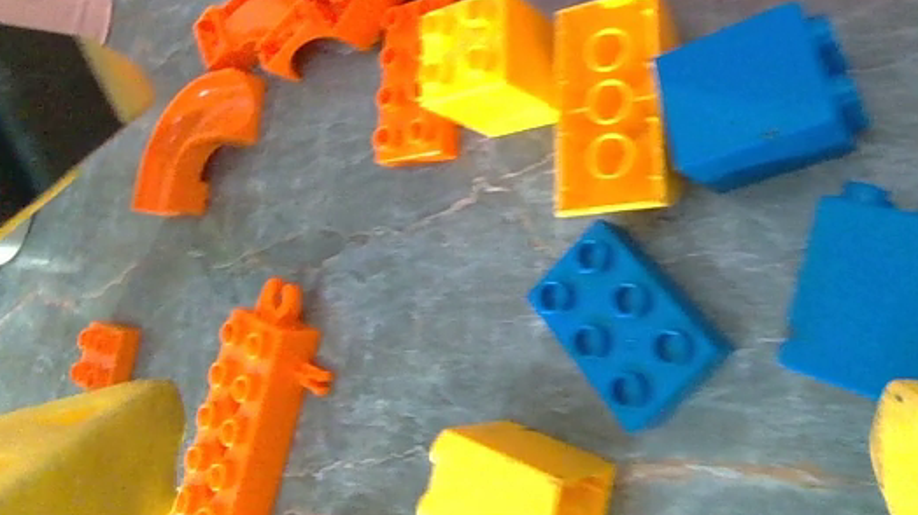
Going left to right through the image, is the blue brick at [638, 338] the first of the orange brick at [109, 345] and the blue brick at [638, 338] you would count? Answer: no
With the camera turned upside down around its lens axis, which side of the orange brick at [109, 345] would the yellow brick at [514, 503] be on, left or right? Answer: left
If you set aside whichever of the orange brick at [109, 345] and the blue brick at [638, 338] is farther from the camera, is the orange brick at [109, 345] what remains? Answer: no
